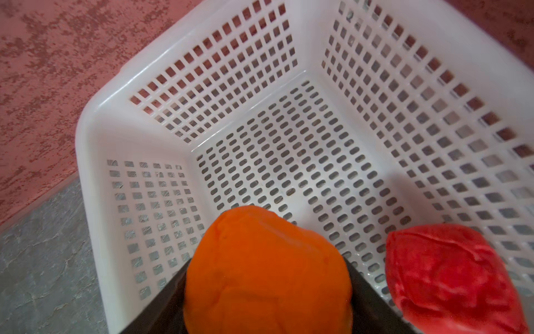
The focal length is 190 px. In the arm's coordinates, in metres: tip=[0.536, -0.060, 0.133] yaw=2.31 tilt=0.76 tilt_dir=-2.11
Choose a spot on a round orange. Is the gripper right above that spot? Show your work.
Round orange: at (266, 240)
Going straight down, the gripper lands at: (261, 269)
Offset right in the picture ≈ 0.009 m
Offset up in the picture ≈ 0.016 m
Picture right, in the arm's axes = (cos(yaw), sin(yaw)) = (cos(2.31), sin(2.31)) = (-0.674, 0.739)
Picture up, in the arm's axes = (-sin(yaw), cos(yaw)) = (-0.739, -0.674)
Move = offset right × picture right + offset up × picture up = 0.009 × (-0.674, 0.739) + 0.016 × (-0.739, -0.674) = (-0.018, -0.004) m
New position = tip + move = (0.536, -0.060) + (-0.018, -0.004) = (0.518, -0.064) m
Distance to move = √((-0.018)² + (-0.004)²) = 0.018 m
Lined up (within 0.02 m)? 0.018 < 0.02, so yes
